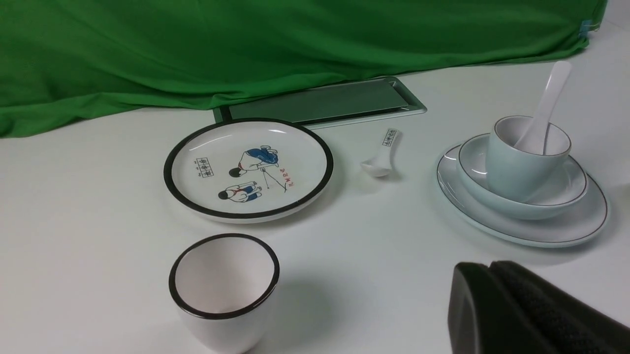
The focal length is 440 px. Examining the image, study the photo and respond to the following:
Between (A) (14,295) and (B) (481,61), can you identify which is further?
(B) (481,61)

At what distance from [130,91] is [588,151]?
2.054ft

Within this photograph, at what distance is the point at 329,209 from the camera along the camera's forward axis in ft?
1.59

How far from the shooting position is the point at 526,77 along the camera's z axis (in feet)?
2.45

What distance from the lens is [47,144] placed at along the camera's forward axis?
569mm

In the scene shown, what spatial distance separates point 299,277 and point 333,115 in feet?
0.96

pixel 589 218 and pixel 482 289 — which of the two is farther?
pixel 589 218

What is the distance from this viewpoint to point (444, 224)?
471 mm

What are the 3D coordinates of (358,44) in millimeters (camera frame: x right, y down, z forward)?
(65, -212, 686)

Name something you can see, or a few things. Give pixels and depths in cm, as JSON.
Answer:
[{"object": "plate", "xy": [566, 234], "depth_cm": 44.9}, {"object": "black-rimmed cup", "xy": [223, 285], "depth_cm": 36.1}]

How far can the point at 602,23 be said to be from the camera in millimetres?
955

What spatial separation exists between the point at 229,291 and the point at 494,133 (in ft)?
0.99

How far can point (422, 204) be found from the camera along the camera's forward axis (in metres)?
0.49

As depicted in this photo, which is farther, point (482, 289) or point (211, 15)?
point (211, 15)

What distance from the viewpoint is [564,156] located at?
17.08 inches

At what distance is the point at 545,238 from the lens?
0.44 metres

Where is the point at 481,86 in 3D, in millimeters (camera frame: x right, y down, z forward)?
(265, -154, 717)

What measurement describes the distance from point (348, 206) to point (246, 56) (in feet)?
0.96
